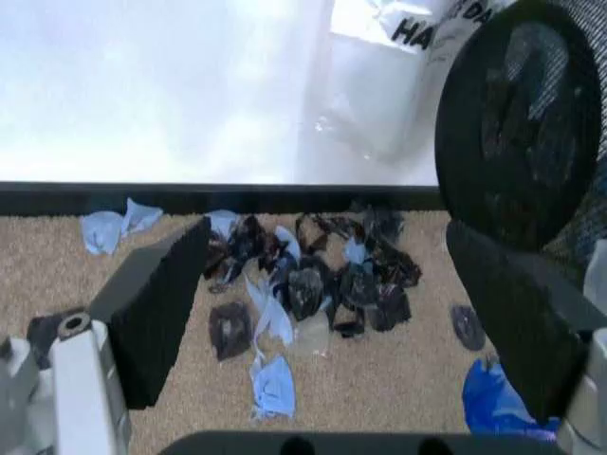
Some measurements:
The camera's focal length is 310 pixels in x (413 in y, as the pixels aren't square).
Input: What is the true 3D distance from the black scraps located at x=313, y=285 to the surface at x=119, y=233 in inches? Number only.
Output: 11.6
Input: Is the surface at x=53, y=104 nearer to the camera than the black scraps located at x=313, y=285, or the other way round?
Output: surface at x=53, y=104
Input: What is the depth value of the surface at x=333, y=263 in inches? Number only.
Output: 20.4
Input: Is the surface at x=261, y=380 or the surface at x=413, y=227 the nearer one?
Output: surface at x=261, y=380
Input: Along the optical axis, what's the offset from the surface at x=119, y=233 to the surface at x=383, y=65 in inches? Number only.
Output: -6.3
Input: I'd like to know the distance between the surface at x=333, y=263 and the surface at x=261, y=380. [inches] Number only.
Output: 7.3
